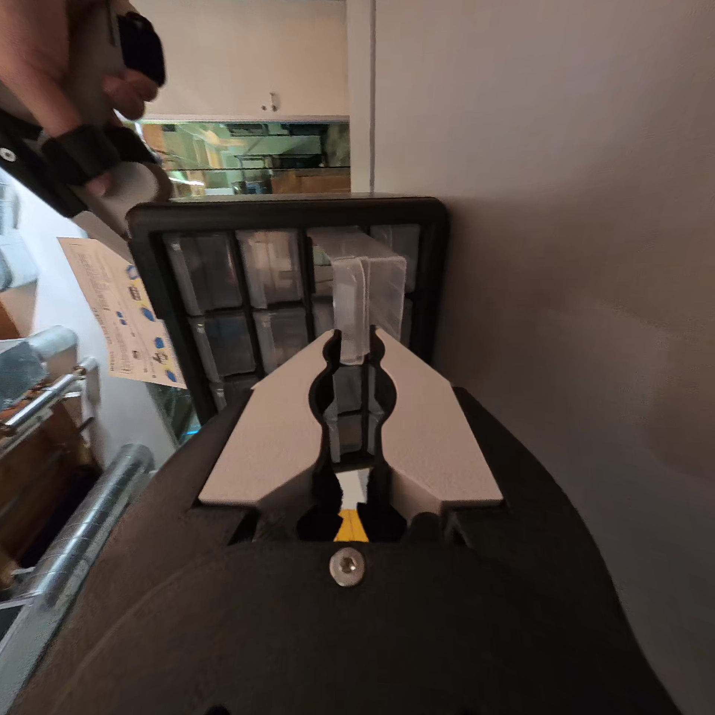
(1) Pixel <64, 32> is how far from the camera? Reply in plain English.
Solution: The picture puts pixel <64, 32> at a depth of 15.5 centimetres.
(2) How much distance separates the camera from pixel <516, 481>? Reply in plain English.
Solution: The camera sees pixel <516, 481> at a depth of 6.7 centimetres.
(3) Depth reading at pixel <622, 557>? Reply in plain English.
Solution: Pixel <622, 557> has a depth from the camera of 11.9 centimetres.
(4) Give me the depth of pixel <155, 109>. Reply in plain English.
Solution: Pixel <155, 109> has a depth from the camera of 302.3 centimetres.
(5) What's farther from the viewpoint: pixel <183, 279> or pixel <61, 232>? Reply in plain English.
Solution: Given pixel <183, 279> and pixel <61, 232>, the farther one from the lens is pixel <61, 232>.
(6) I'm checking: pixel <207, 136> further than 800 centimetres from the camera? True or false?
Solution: False.
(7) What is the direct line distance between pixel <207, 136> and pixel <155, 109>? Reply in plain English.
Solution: The segment joining pixel <207, 136> and pixel <155, 109> has a length of 85.0 centimetres.
